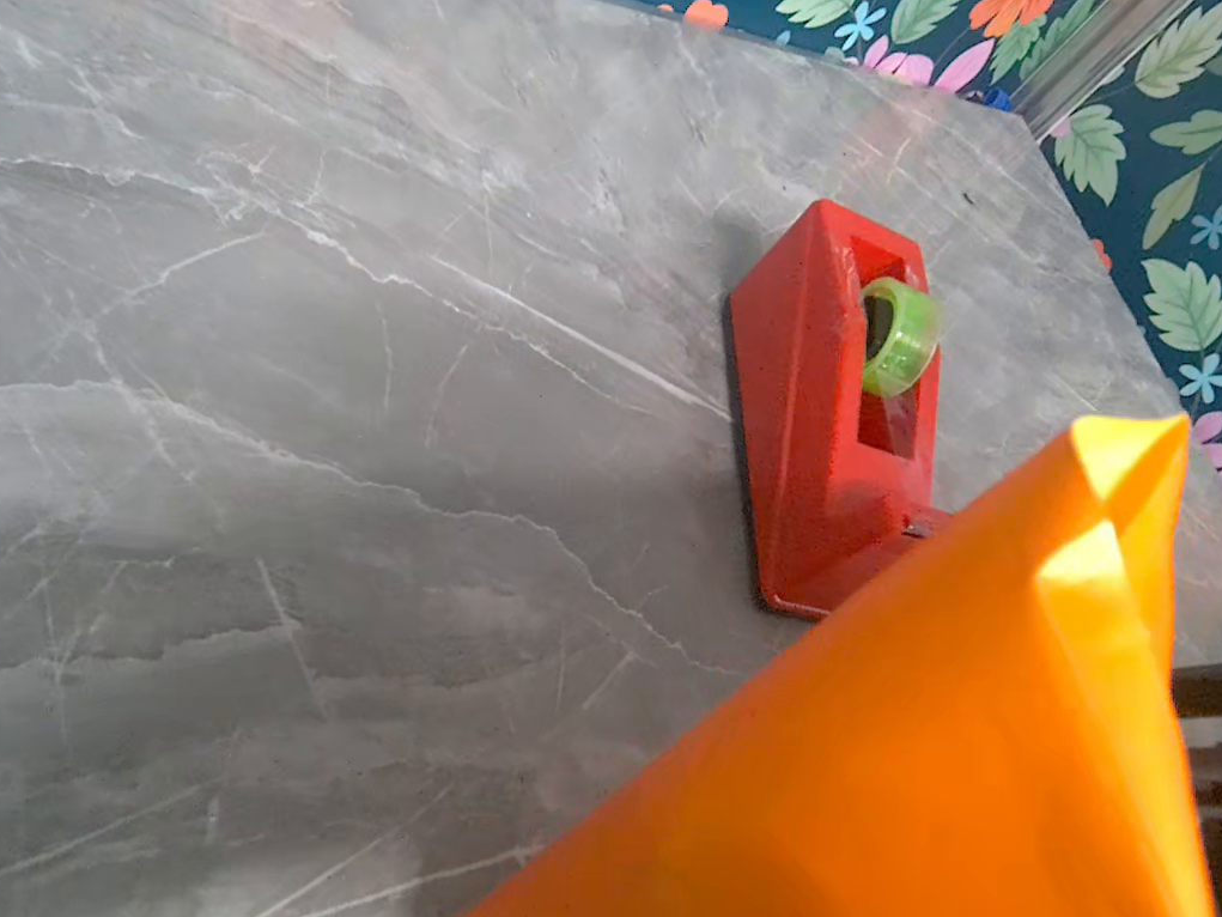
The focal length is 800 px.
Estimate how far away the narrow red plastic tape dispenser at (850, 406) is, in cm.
32.0
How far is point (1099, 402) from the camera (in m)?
0.516
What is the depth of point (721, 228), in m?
0.414
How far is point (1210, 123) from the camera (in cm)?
58.7
